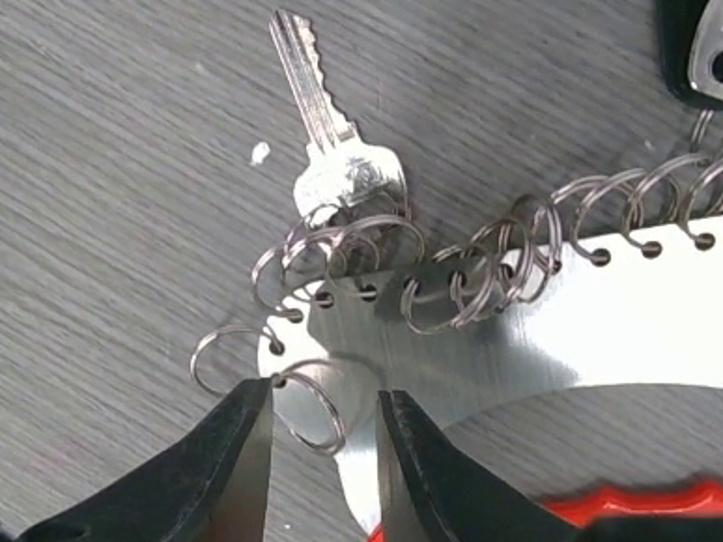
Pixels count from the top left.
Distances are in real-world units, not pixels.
The distance from the spot at pixel [281, 522] to the spot at pixel [598, 309] is 97 millimeters.
Between the spot at pixel [339, 148] and the spot at pixel [0, 101], the distance is 84 millimeters.
In the depth comparison of the spot at pixel [281, 522] and the spot at pixel [481, 255], the closer one is the spot at pixel [481, 255].
From the viewpoint of this photo, the spot at pixel [568, 298] is 159 millimeters away.
The depth of the spot at pixel [0, 101] is 174 millimeters.
